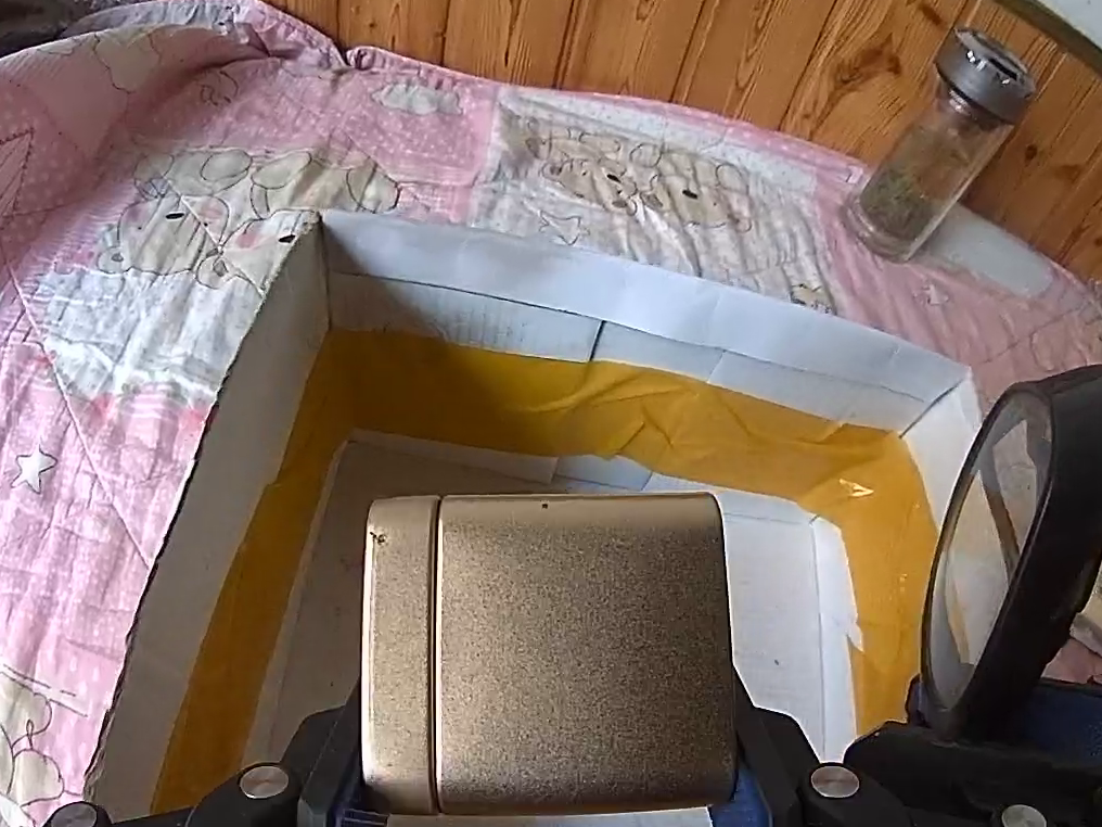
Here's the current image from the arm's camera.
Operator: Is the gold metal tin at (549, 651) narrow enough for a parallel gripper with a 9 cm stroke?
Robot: yes
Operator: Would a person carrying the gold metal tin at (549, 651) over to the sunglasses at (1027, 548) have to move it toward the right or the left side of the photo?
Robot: right
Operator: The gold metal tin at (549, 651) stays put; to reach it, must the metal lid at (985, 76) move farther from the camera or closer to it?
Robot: closer
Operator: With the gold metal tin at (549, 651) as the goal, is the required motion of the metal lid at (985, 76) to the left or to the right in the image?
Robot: left
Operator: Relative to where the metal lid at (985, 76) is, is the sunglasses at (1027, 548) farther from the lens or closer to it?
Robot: closer
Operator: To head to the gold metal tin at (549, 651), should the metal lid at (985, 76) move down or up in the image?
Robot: down
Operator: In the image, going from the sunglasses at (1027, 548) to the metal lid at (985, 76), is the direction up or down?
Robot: up
